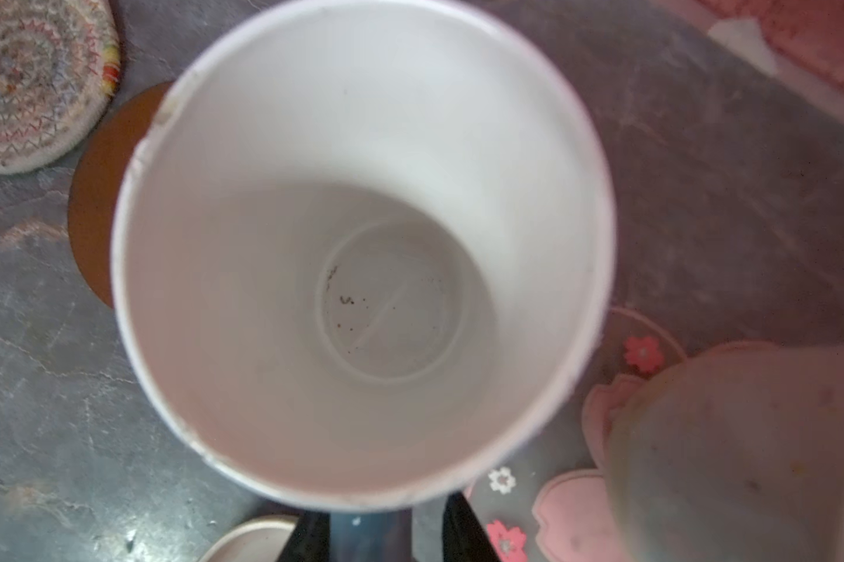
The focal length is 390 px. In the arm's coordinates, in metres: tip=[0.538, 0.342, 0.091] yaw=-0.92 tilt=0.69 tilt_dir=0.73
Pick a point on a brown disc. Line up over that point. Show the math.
Brown disc: pixel (101, 167)
Where the gripper would land: (383, 521)
Error right in the image ≈ -0.134 m
Error up in the image ≈ 0.121 m
Image right, in the arm's axes = (cos(yaw), sin(yaw)) = (cos(-0.92), sin(-0.92)) = (0.606, -0.796)
Image up, in the arm's axes = (-sin(yaw), cos(yaw)) = (0.796, 0.606)
Move = error right * image right + error up * image up = -0.134 * (0.606, -0.796) + 0.121 * (0.796, 0.606) = (0.015, 0.180) m
New position = tip + move = (0.538, 0.342) + (0.015, 0.180) = (0.553, 0.522) m
Length of the move = sqrt(0.015^2 + 0.180^2) = 0.181 m
Lined up before moving (within 0.02 m)? 0.181 >= 0.02, so no
